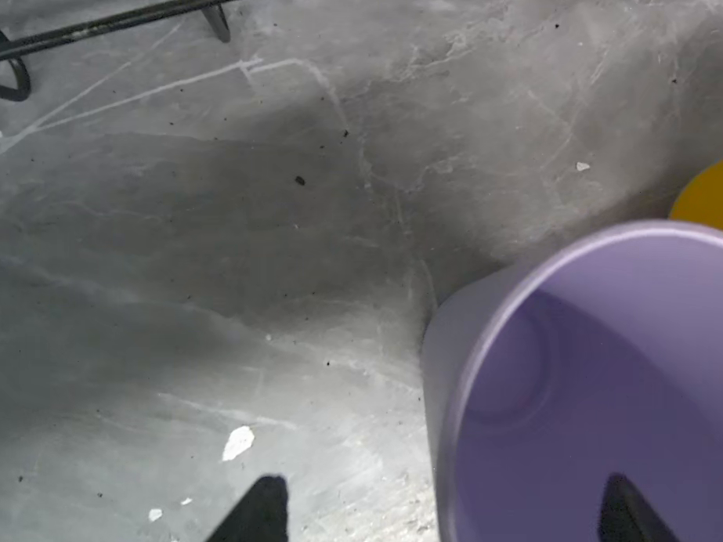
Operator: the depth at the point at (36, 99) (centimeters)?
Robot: 21.7
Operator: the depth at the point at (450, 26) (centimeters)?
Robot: 21.7
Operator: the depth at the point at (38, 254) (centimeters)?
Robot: 21.8
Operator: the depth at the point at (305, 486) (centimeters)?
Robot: 22.0
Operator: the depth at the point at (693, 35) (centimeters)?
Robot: 21.7
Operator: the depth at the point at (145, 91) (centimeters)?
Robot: 21.7
